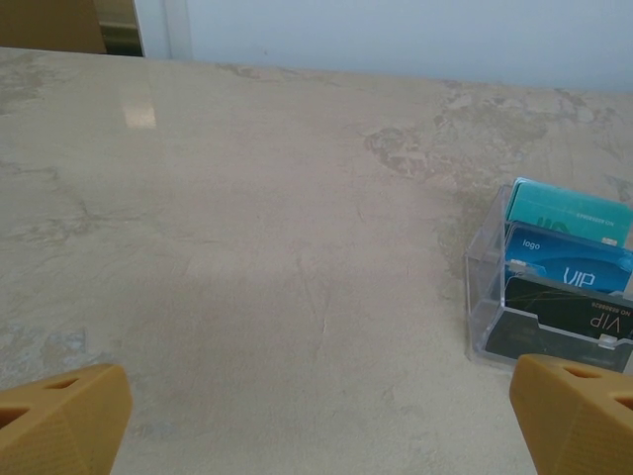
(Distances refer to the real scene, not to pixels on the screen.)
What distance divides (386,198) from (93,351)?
0.258m

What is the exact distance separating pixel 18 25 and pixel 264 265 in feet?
1.591

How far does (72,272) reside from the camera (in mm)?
267

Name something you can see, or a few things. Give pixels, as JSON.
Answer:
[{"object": "clear plastic stand", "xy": [485, 298]}]

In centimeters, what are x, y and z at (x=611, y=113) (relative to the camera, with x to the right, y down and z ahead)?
(40.9, -16.6, 52.2)

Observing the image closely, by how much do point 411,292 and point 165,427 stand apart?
0.619 ft

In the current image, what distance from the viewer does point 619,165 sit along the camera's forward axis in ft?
1.454

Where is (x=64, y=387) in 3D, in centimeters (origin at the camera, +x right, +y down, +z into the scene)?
(-5.1, 3.1, 7.8)

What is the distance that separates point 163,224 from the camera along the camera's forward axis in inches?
11.95

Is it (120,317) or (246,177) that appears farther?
(246,177)

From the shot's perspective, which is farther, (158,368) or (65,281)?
(65,281)

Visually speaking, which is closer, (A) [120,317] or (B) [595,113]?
(A) [120,317]

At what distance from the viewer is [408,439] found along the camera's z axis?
0.228m

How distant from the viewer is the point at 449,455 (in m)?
0.226

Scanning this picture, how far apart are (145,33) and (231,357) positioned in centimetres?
46.2

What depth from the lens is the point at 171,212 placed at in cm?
31.2

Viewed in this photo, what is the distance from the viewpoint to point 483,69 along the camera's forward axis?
1.862 ft

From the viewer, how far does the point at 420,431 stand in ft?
0.761
